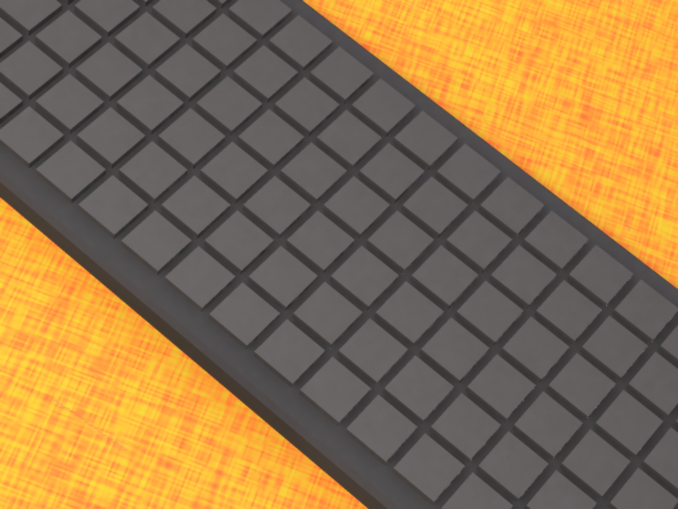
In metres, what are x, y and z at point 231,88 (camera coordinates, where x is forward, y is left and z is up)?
(0.573, 0.037, 0.057)

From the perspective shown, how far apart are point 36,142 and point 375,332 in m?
0.128

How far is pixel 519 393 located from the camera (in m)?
0.533

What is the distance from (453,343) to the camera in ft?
1.765

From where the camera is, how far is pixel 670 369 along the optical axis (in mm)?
546

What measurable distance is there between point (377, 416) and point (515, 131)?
0.136 m

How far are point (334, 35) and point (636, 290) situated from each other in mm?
140

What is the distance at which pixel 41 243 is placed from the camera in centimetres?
55.2

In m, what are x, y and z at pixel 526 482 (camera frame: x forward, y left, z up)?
(0.518, -0.058, -0.070)

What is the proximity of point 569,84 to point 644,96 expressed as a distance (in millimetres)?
28

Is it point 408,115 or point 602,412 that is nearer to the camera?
point 602,412

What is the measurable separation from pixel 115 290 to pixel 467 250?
117 millimetres

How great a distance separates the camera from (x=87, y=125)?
0.561m

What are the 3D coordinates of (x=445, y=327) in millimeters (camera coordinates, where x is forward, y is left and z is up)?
(540, -34, -24)

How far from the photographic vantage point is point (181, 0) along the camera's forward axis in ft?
1.932

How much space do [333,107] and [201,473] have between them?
0.137 metres

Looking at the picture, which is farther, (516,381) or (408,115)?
(408,115)

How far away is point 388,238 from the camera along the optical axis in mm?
554

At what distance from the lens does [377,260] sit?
1.800ft

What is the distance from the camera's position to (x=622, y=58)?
0.629 m
